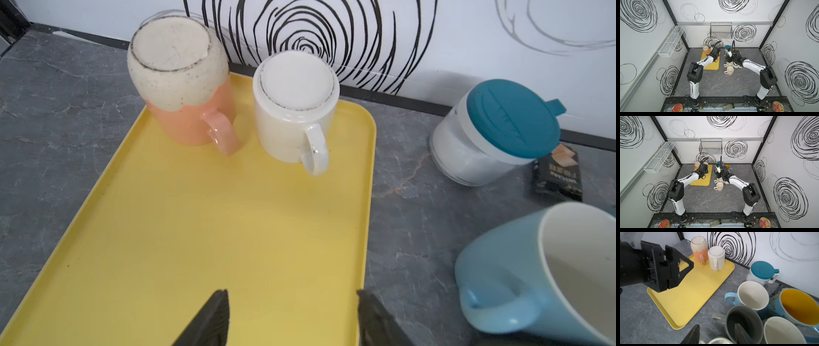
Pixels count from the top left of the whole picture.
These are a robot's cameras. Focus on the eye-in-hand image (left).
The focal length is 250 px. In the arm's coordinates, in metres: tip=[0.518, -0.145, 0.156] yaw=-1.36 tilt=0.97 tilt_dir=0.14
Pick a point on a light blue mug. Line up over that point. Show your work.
Light blue mug: pixel (540, 279)
Where the gripper would land: (273, 304)
Gap right in the picture ≈ 0.160 m
Gap up in the picture ≈ 0.012 m
Picture right, in the arm's axes = (cos(yaw), sin(yaw)) = (cos(-1.36), sin(-1.36)) = (0.209, -0.978)
Picture up, in the arm's axes = (-sin(yaw), cos(yaw)) = (0.978, 0.209)
Move = gap right · picture right + gap up · picture up = 0.160 · (0.209, -0.978) + 0.012 · (0.978, 0.209) = (0.045, -0.154) m
Target = tip + move = (0.518, -0.145) + (0.045, -0.154) = (0.563, -0.299) m
Length of the move = √(0.045² + (-0.154)²) = 0.160 m
Lined up to begin with (within 0.02 m)? 0.160 ≥ 0.02, so no
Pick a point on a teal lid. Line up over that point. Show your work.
Teal lid: pixel (494, 133)
Where the gripper would land: (273, 304)
Gap right in the picture ≈ 0.194 m
Gap up in the picture ≈ 0.127 m
Picture right, in the arm's axes = (cos(yaw), sin(yaw)) = (cos(-1.36), sin(-1.36)) = (0.209, -0.978)
Picture up, in the arm's axes = (-sin(yaw), cos(yaw)) = (0.978, 0.209)
Move = gap right · picture right + gap up · picture up = 0.194 · (0.209, -0.978) + 0.127 · (0.978, 0.209) = (0.165, -0.163) m
Target = tip + move = (0.518, -0.145) + (0.165, -0.163) = (0.683, -0.308) m
Length of the move = √(0.165² + (-0.163)²) = 0.232 m
Lined up to begin with (within 0.02 m)? 0.232 ≥ 0.02, so no
